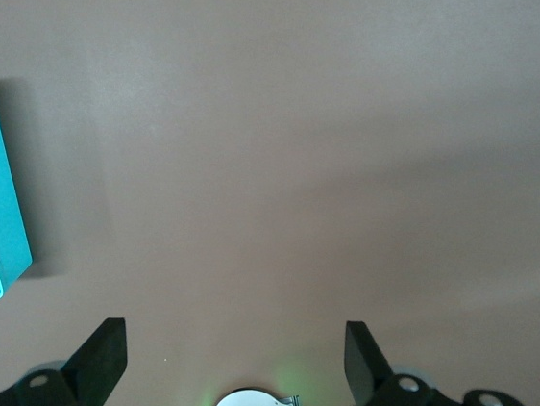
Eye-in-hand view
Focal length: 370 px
**In three-dimensional space, how far apart are the spot at (538, 55) and the spot at (133, 281)?**
77.6 cm.

**Q: distance between the spot at (384, 368) and the spot at (92, 368)?**
9.4 cm.

**The spot at (192, 201): how much farther than the spot at (384, 368)?**
51.2 cm.

**Can you see whether the spot at (133, 281) or the spot at (92, 368) is farther from the camera?**
The spot at (133, 281).

**If I'm looking through this camera, how far away is the spot at (267, 298)?**
68.6 cm.

**How much is the distance from the spot at (460, 281) to the spot at (267, 298)?**
36.3 cm.

**Am I right that the spot at (460, 281) is closer to the camera than the spot at (538, 55), or not? Yes or no?**
No.

